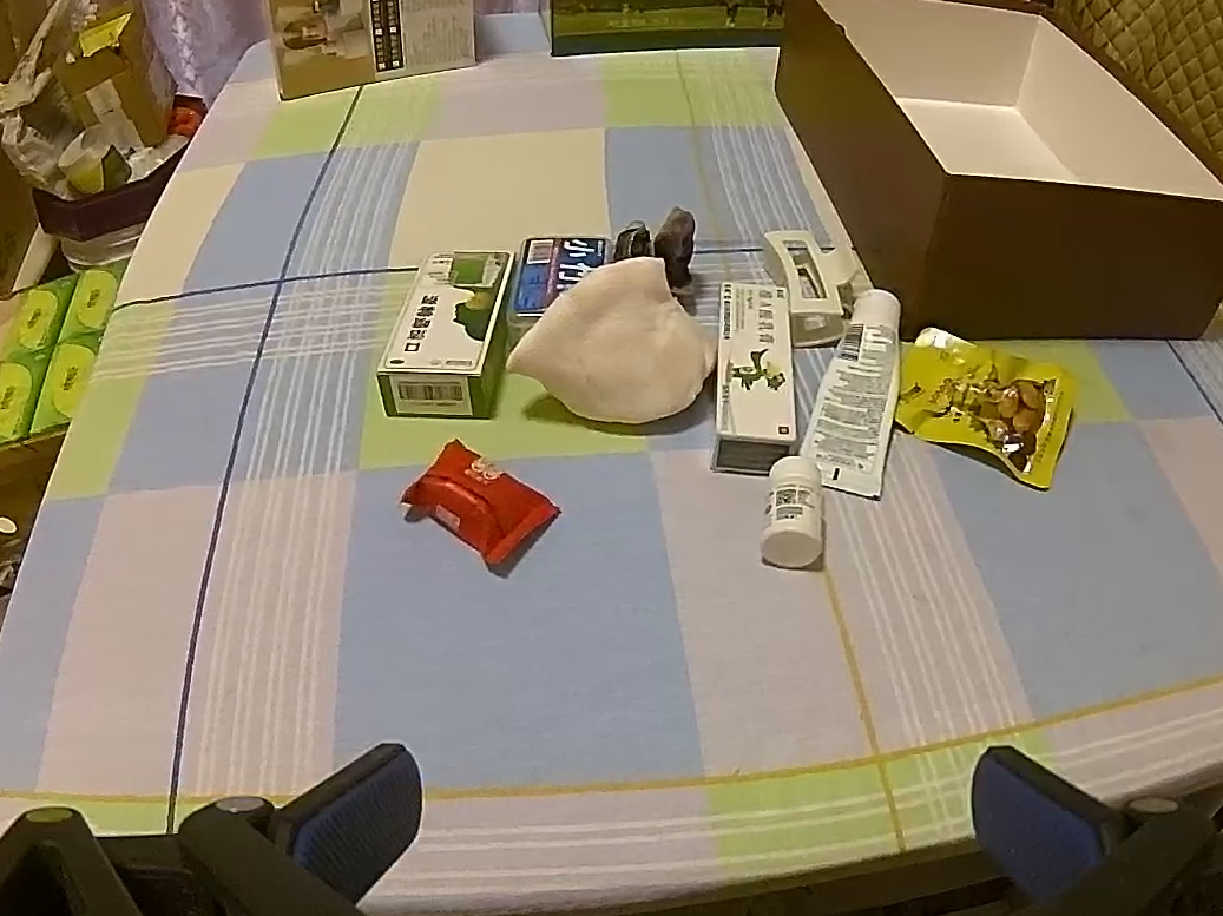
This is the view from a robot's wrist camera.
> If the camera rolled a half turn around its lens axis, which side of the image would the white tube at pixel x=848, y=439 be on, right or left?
Left
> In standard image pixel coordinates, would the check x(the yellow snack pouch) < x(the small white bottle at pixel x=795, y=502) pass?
No
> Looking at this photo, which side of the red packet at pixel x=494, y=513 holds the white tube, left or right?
Right
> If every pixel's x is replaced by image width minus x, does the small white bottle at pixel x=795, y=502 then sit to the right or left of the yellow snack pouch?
Right
